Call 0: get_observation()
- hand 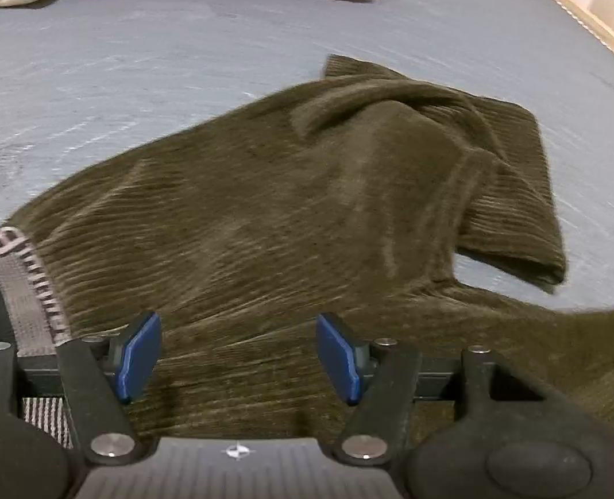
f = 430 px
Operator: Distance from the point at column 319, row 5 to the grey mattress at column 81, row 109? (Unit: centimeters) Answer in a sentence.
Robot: I get 48.4 cm.
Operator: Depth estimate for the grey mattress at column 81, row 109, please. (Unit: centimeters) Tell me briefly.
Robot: Maybe 39.8 cm.
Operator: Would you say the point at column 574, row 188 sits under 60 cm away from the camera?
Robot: Yes.
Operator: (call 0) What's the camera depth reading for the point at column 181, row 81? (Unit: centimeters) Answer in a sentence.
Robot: I'd estimate 45.6 cm.
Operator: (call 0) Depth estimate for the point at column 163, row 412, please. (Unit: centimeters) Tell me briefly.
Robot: Estimated at 23.1 cm.
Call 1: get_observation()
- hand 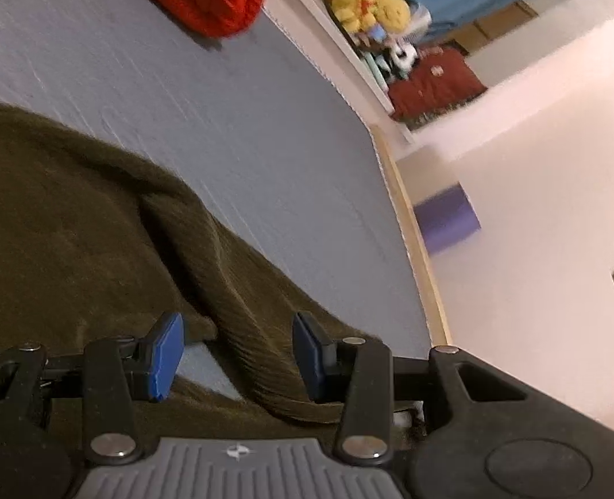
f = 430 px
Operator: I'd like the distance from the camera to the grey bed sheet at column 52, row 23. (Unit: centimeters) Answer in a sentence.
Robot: The camera is 40.0 cm from the grey bed sheet at column 52, row 23.
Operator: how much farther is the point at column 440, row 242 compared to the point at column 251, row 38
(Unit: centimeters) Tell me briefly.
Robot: Looks like 63.3 cm.
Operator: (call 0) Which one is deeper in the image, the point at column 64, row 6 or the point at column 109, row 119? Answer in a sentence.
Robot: The point at column 64, row 6 sits farther back.
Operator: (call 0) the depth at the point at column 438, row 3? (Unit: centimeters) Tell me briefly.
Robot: Depth: 80.3 cm.
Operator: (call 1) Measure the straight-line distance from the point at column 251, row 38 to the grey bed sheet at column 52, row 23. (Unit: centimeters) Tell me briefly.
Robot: 67.8 cm
